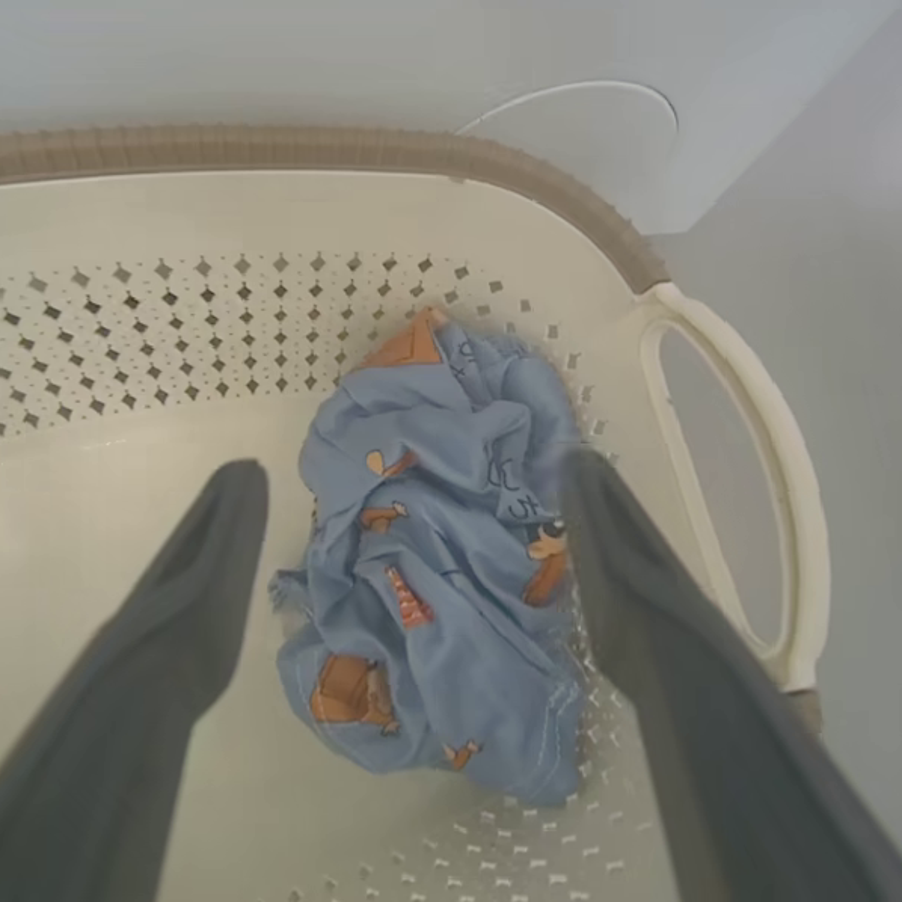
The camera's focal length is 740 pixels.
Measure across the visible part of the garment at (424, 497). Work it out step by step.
Actual span ≈ 15.7 cm
Endpoints: (421, 313), (429, 766)
Span in the image = √((429 − 421)² + (766 − 313)²) = 453 px
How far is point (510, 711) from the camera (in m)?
0.238
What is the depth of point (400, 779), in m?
0.268
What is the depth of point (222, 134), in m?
0.206
